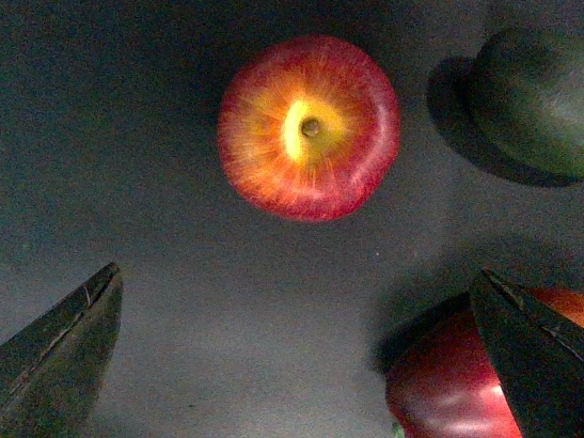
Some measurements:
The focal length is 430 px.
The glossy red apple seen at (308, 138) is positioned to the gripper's right.
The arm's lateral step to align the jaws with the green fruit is 11.7cm to the right.
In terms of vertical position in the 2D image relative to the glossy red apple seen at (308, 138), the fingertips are further down.
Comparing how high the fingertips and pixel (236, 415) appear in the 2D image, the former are higher.
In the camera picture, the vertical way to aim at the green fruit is up.
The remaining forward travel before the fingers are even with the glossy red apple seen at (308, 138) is 8.1cm.
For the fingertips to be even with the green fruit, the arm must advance 11.7cm.
